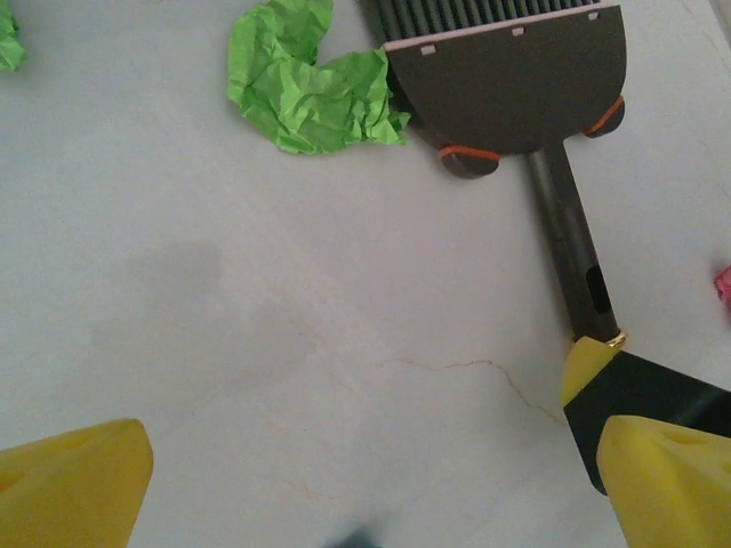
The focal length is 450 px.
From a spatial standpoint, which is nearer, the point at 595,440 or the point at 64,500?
the point at 64,500

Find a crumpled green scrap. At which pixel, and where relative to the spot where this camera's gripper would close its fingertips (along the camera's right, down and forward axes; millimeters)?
(310,86), offset (-24, -110, 86)

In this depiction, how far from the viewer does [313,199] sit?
0.201 meters

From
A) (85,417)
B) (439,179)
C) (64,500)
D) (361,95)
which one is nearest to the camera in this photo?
(64,500)

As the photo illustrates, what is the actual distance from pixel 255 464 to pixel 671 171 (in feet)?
1.010

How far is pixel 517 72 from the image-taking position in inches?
8.76

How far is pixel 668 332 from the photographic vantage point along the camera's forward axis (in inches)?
11.56

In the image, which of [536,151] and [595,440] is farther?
[536,151]

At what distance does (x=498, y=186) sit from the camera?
240 mm

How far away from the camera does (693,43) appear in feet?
0.990

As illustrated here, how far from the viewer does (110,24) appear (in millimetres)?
170

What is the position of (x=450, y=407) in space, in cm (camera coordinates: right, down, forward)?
(4.3, 6.9, 23.0)

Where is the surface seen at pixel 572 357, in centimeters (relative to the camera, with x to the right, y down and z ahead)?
(9.8, 4.0, 21.2)

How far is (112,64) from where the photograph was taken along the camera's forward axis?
6.71 inches

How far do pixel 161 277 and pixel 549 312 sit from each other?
0.202m

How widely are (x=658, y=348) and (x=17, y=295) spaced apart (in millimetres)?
344

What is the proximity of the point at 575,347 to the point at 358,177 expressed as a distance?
0.133 m

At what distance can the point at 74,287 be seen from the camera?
167 millimetres

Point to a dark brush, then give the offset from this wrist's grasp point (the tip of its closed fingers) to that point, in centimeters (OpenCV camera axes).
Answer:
(508, 80), offset (6.9, -13.0, 12.7)
